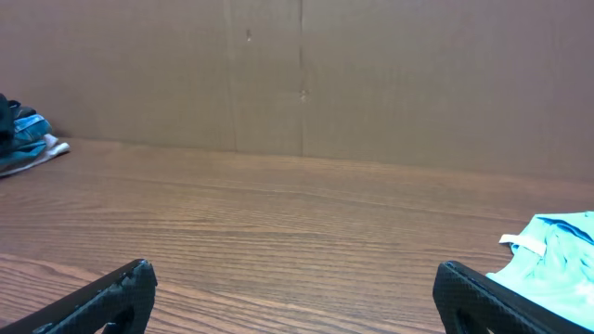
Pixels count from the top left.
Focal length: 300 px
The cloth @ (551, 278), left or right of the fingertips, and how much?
My estimate is 0.283 meters to the right.
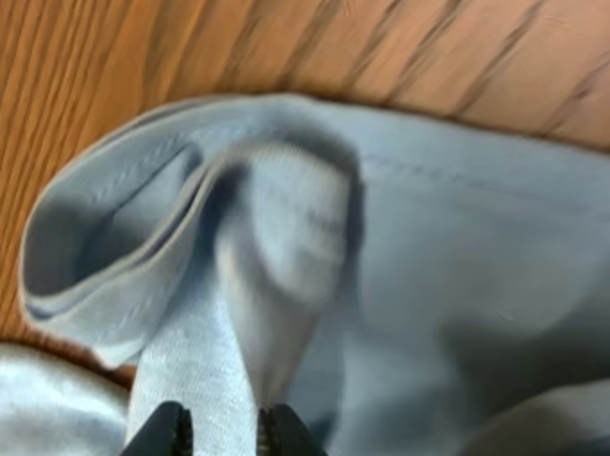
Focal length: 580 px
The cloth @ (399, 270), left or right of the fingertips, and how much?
My estimate is 0.033 meters to the right.
